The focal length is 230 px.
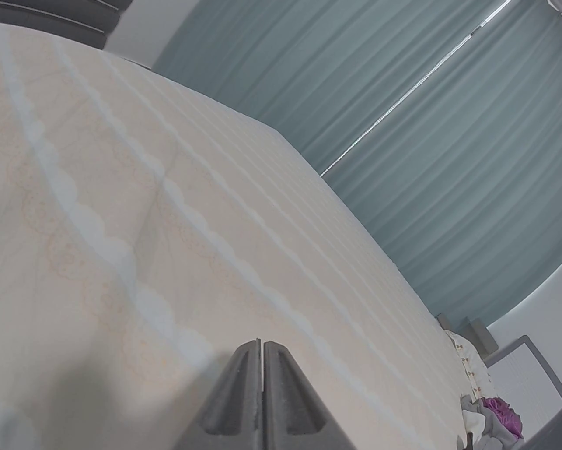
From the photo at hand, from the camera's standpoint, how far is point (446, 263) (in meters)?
1.313

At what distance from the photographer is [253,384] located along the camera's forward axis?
6.4 centimetres

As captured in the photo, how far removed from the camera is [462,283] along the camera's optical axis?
4.329 ft

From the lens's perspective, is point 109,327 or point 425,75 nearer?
point 109,327

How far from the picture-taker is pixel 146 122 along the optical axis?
203 millimetres

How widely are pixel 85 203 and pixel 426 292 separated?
177.6 cm

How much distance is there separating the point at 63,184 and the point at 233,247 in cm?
12.3

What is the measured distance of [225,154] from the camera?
0.307m

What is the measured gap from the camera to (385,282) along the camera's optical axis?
576 mm

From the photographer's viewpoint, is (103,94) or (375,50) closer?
(103,94)

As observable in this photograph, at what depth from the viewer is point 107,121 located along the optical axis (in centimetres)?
15.4

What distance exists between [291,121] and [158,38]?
4.463ft

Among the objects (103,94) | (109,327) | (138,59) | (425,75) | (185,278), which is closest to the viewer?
(109,327)

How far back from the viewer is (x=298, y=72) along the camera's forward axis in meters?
1.282

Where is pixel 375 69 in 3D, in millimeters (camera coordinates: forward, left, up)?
(1158, -576, 925)

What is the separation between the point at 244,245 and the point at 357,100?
1.384 m

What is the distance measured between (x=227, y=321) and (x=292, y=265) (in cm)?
11.8

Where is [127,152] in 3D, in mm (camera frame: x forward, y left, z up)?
(149, 119, 57)

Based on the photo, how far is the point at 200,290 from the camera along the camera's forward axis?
0.399 ft

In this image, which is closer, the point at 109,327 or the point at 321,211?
the point at 109,327

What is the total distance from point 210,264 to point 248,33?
177.6 centimetres

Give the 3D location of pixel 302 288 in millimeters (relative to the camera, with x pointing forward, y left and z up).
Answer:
(214, -21, -61)

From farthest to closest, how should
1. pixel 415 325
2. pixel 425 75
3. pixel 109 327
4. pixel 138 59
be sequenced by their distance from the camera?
pixel 138 59 > pixel 425 75 > pixel 415 325 > pixel 109 327
